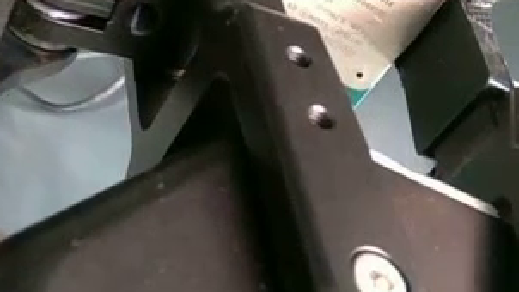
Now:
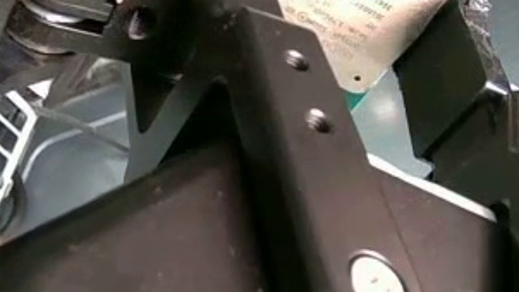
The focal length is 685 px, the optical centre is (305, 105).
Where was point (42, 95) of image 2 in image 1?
out of view
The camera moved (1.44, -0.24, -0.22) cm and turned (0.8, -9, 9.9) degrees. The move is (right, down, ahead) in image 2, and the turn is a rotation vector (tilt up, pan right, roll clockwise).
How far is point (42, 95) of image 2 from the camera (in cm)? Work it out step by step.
Same point in image 1: out of view, so can't triangulate
Estimated depth ≈ 31.9 cm
